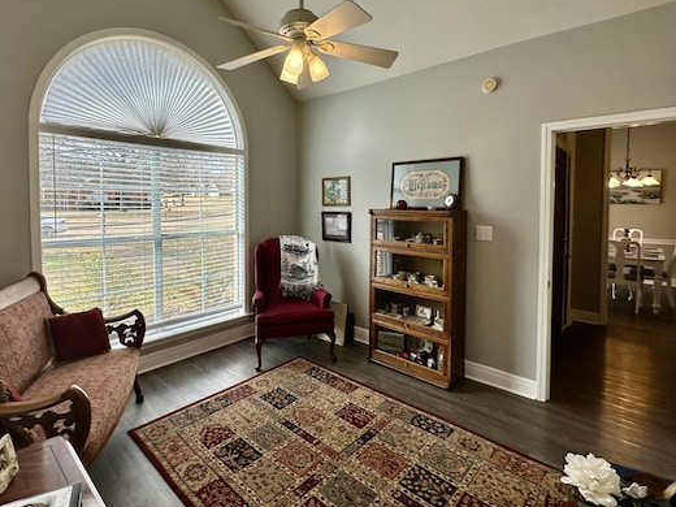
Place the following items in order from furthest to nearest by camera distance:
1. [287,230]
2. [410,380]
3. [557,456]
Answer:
[287,230] → [410,380] → [557,456]

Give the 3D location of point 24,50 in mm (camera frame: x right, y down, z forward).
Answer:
(-2235, -1448, 2365)

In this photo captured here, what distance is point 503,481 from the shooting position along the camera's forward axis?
210 cm

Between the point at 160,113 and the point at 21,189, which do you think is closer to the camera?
the point at 21,189

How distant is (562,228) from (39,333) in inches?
202

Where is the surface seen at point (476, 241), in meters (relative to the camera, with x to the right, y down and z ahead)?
(1.18, -0.12, 3.23)

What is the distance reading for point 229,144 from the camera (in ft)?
12.6

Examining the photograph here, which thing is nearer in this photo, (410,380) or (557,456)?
(557,456)

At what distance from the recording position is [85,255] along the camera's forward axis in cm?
289

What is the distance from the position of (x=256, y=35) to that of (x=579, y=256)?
485 cm

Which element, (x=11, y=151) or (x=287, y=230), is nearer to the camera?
(x=11, y=151)

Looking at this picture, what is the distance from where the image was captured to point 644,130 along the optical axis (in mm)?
7208

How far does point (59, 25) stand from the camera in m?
2.51

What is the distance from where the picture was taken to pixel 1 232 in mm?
2373

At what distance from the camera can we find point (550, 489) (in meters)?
2.06

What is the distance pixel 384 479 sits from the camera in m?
2.08

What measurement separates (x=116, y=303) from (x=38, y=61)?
1.98 metres

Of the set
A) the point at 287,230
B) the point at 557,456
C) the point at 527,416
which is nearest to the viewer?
the point at 557,456

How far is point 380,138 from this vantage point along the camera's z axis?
12.2ft

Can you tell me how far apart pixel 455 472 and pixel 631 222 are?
7.73 meters

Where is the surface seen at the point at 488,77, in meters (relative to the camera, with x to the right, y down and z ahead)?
(1.21, -1.45, 3.01)

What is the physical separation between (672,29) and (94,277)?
4.46 meters

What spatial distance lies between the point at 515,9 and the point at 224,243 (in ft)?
10.8
